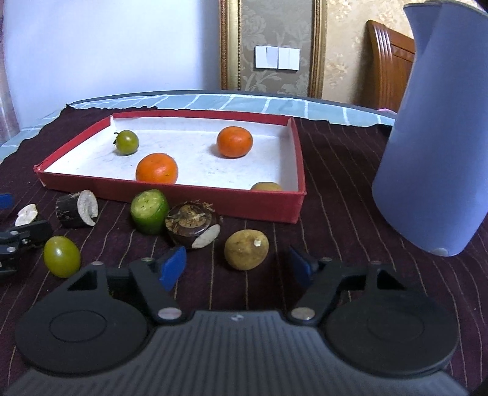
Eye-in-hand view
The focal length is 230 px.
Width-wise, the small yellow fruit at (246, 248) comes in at 3.0 centimeters.
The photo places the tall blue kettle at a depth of 13.9 centimeters.
